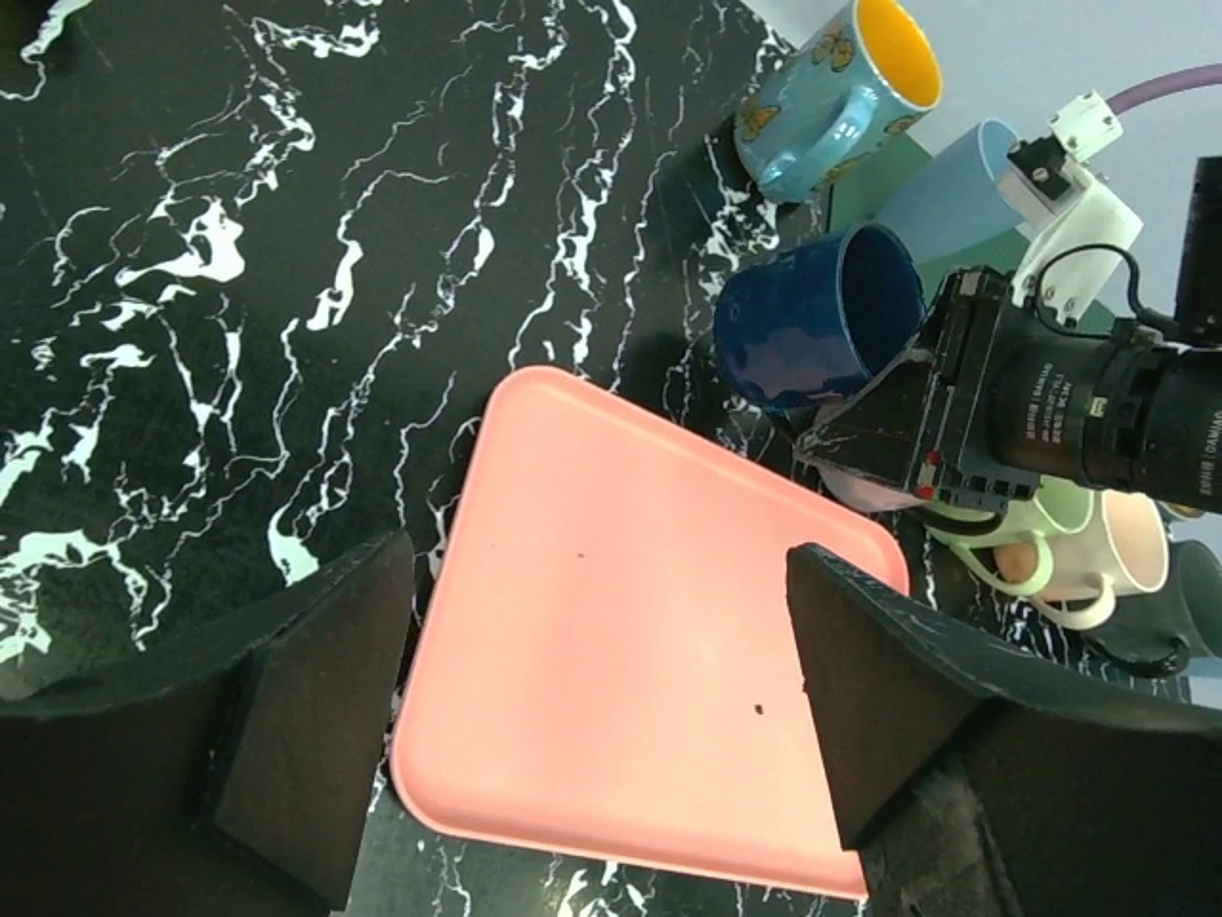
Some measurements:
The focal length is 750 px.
To centre the blue mug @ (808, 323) in the frame, would a right or left pan of the camera help? right
Moving sideways at a steady speed, the blue mug would exit the picture slowest by heading which way, left or right? left
